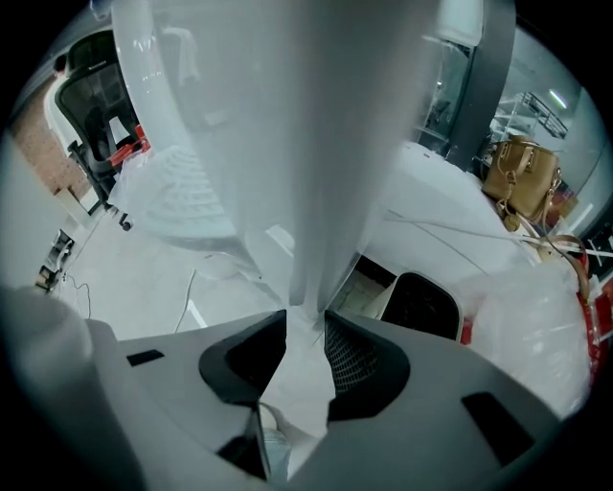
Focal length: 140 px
Operator: What is the direct line distance between the spot at (361, 281) and the spot at (436, 215)? (in cm) Round it. Return JSON.
Robot: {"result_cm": 32}
Operator: From the camera's point of view, is the spot at (415, 238) or the spot at (436, 215) farther away? Return JSON.
Robot: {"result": "spot at (415, 238)"}
Operator: Need depth of the spot at (298, 328) from the camera. (in cm) Round it. Return JSON.
Robot: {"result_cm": 39}
Operator: Find the depth of the spot at (201, 316). (in cm) Round it. Return JSON.
Robot: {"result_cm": 41}
Operator: As seen in the photo, which lies farther from the camera: the spot at (203, 321) or the spot at (425, 217)? Return JSON.
Robot: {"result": "spot at (203, 321)"}
Operator: Does the spot at (361, 281) sit beyond the 32 centimeters mark from the camera? Return JSON.
Robot: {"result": true}
